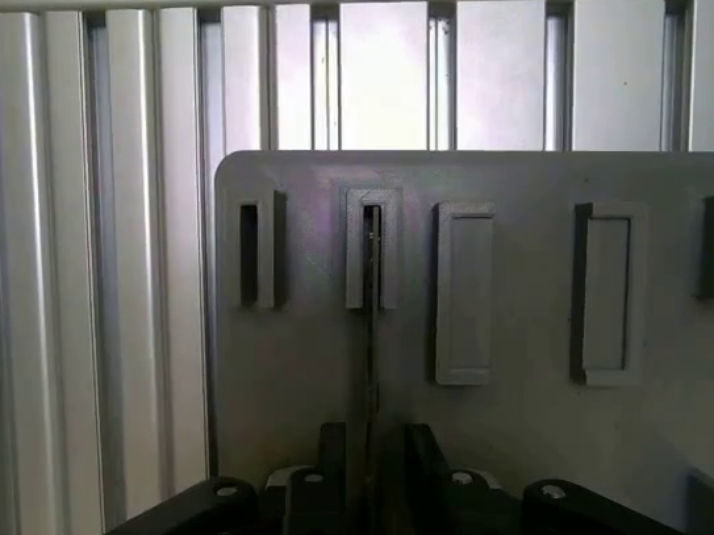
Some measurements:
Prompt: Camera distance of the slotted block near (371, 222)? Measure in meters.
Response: 0.156

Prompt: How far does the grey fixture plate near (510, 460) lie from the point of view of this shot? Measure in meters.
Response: 0.176

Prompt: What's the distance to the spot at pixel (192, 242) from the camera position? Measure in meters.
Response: 0.181

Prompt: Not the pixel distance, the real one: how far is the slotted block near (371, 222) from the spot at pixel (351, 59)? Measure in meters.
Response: 0.063

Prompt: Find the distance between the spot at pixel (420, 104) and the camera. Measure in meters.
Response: 0.180

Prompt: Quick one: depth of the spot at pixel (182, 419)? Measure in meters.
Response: 0.183

